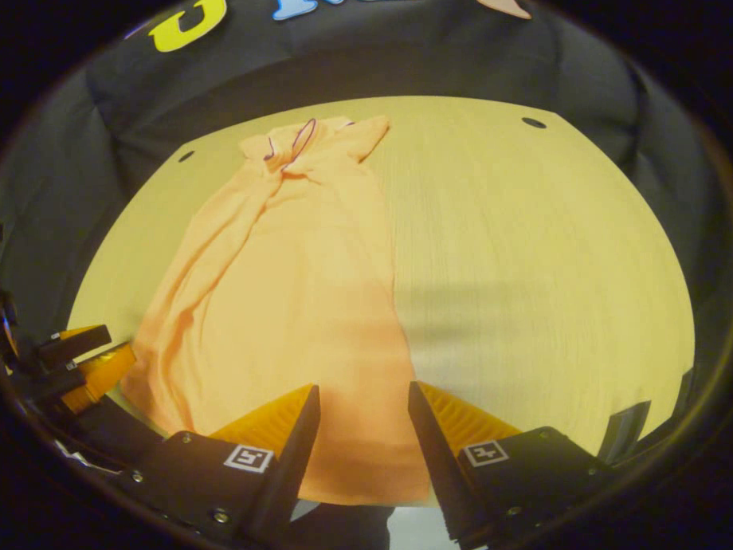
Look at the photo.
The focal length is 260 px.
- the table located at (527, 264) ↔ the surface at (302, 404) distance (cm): 21
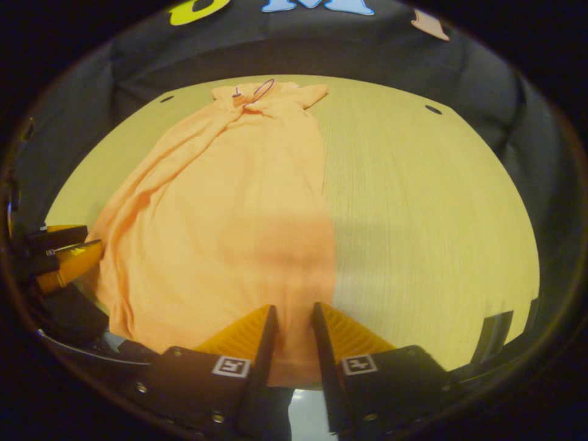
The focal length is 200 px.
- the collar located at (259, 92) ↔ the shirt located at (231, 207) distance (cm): 31
